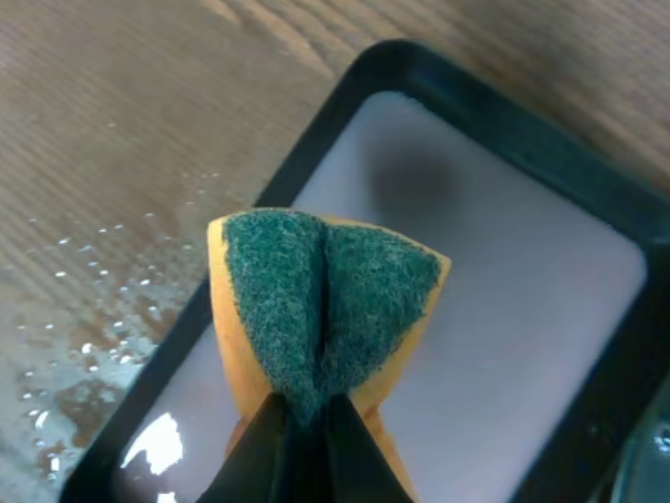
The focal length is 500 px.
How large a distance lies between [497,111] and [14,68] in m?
0.254

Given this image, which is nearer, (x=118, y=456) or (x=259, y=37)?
(x=118, y=456)

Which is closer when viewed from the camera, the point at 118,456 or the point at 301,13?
the point at 118,456

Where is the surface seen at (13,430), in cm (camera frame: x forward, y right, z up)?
(24.4, -16.4, -9.1)

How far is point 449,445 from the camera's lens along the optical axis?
0.812 ft

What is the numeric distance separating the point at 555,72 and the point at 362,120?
4.21 inches

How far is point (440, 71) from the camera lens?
229 mm

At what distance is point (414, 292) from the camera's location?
4.20 inches

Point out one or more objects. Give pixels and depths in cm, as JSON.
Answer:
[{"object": "folded green-and-yellow sponge", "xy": [327, 298], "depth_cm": 10.4}]

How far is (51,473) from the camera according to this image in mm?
243

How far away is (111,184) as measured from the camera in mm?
255

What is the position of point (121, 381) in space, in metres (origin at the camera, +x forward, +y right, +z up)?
(0.248, -0.108, -0.066)

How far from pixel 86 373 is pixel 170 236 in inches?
3.21

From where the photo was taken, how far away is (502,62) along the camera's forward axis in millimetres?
267

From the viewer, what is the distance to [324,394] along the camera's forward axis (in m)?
0.091

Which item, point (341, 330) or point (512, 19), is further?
point (512, 19)

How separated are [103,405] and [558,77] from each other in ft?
0.957

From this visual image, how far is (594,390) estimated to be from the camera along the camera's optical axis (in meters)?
0.244
